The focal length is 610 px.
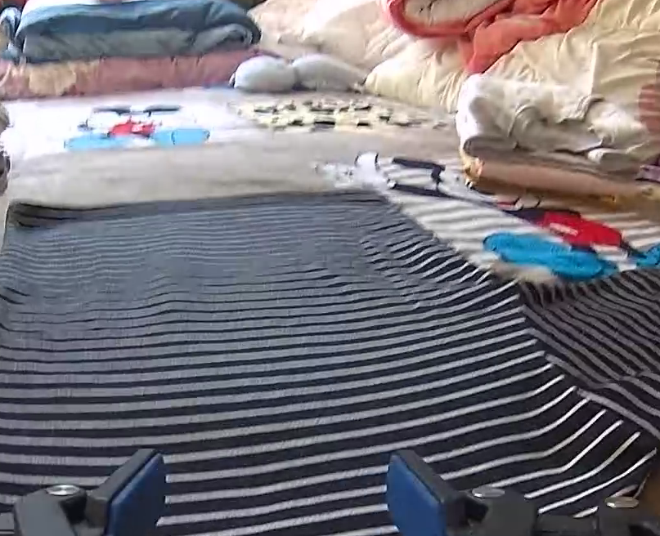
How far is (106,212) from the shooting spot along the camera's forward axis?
0.366 m

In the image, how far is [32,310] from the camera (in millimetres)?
254

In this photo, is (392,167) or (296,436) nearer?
(296,436)

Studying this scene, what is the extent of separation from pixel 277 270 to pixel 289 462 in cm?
13.7

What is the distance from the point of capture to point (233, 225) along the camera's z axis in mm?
357

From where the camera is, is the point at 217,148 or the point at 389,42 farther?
the point at 389,42

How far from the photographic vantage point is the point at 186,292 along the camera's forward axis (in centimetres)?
27.9

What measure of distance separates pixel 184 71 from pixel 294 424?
0.912 meters

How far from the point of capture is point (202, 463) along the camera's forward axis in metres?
0.183

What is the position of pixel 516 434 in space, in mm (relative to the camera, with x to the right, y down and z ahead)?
(68, 58, 206)

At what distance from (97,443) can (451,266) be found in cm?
20.4

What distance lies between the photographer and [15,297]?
0.262m

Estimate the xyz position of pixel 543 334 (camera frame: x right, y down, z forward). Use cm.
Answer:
(9.6, 2.8, 26.2)

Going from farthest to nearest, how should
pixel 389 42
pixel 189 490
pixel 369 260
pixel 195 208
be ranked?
pixel 389 42
pixel 195 208
pixel 369 260
pixel 189 490

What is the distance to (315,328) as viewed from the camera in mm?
261

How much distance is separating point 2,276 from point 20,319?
0.166 feet

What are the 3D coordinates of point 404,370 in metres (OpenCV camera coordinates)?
(0.029, 0.040, 0.237)

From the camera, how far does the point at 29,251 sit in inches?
12.16

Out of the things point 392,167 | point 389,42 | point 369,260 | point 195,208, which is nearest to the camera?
point 369,260

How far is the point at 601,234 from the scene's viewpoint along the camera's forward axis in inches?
15.95

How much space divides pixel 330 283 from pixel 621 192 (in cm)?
34.0

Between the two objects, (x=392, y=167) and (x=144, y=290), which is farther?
(x=392, y=167)

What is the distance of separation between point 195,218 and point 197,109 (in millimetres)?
369
